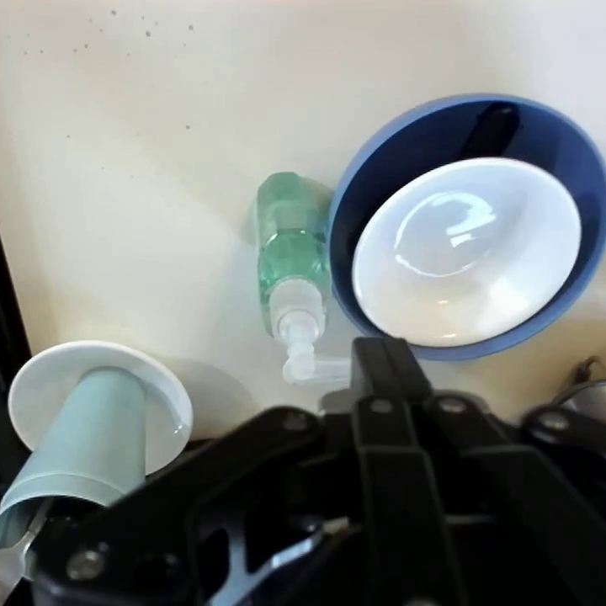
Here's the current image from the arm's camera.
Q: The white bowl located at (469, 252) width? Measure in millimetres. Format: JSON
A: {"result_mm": 138}
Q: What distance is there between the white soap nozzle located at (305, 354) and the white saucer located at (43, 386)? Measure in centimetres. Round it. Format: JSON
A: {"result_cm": 26}
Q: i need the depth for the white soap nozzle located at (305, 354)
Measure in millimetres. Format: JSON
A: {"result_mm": 300}
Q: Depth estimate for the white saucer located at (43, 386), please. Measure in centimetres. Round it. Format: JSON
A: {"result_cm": 47}
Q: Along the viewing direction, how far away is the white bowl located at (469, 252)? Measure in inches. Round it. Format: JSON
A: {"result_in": 16}
